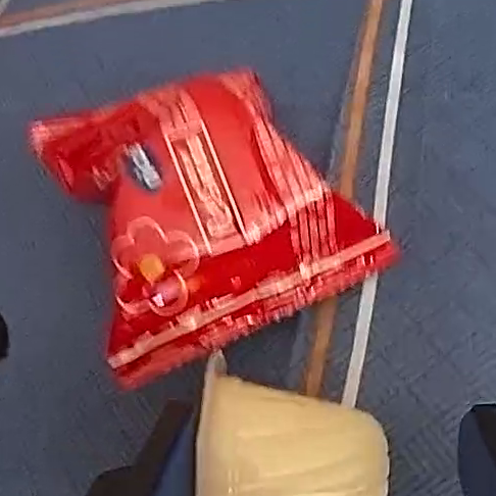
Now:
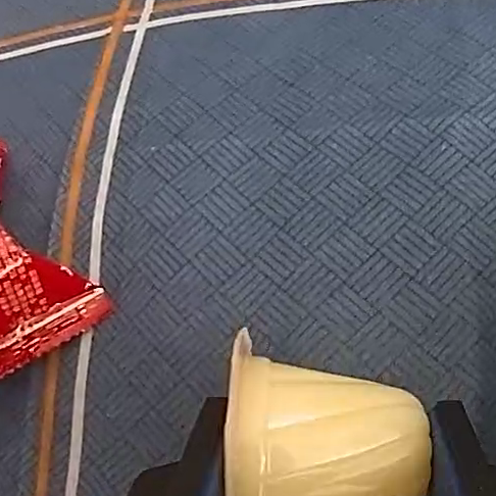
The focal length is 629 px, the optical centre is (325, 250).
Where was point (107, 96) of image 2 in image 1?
[383, 41]
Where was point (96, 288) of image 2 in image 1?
[384, 233]
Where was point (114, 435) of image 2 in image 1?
[406, 387]
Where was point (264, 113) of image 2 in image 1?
out of view
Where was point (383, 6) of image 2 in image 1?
out of view
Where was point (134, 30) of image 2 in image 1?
out of view
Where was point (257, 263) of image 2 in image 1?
out of view
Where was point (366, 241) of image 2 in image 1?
out of view
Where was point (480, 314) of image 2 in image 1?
out of view
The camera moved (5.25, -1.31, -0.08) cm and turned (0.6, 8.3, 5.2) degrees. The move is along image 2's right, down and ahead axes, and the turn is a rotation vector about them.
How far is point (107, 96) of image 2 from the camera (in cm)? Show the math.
Match in image 1: (383, 41)
Lens distortion: too large to triangulate
Depth ≈ 18.4 cm
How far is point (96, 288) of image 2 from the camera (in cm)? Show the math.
Match in image 1: (384, 233)
Lens distortion: too large to triangulate
Depth ≈ 15.7 cm
